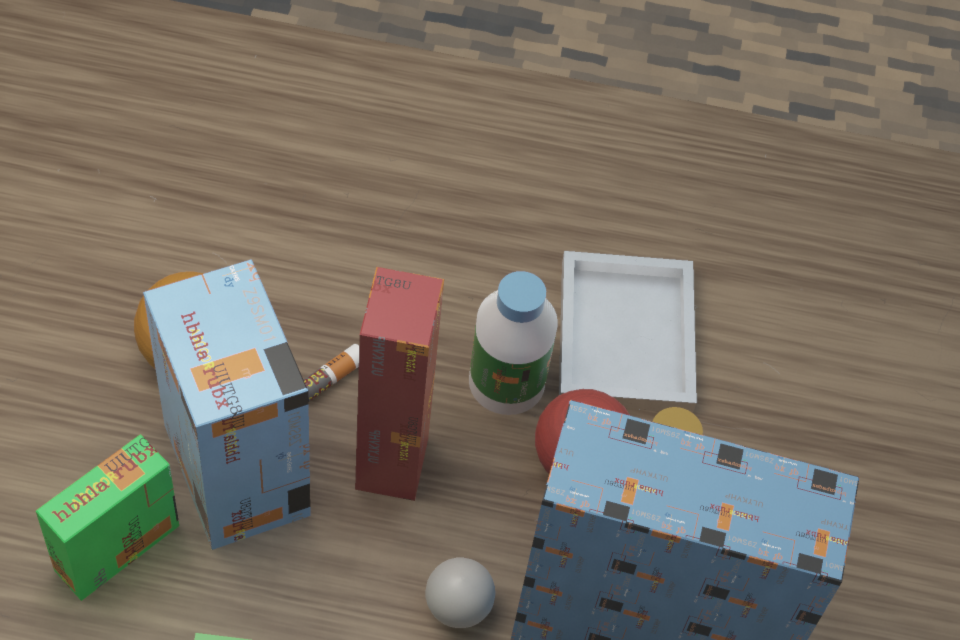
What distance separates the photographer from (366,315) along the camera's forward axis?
3.222 ft

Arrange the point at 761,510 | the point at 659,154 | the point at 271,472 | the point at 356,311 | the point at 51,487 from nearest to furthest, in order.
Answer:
the point at 761,510
the point at 271,472
the point at 51,487
the point at 356,311
the point at 659,154

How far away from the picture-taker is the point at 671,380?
3.916ft

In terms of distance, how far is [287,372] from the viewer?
0.99 m

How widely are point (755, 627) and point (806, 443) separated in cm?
22.7

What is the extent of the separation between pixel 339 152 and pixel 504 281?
0.24 metres

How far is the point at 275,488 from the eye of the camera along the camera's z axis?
1071 millimetres

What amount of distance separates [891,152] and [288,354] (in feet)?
1.79

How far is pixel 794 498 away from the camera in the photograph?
93.3 cm

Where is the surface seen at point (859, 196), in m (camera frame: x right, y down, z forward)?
(0.279, -0.091, 1.294)

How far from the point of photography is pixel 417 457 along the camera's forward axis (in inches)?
42.65

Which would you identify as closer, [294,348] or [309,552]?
[309,552]

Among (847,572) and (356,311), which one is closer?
(847,572)

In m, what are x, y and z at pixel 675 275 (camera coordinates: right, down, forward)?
(0.137, -0.031, 1.237)

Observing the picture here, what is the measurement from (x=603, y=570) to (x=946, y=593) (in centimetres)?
28.0

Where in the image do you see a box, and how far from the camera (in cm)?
(231, 402), 98.0 cm

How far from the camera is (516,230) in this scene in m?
1.25

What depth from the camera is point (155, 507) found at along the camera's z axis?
106.7 centimetres
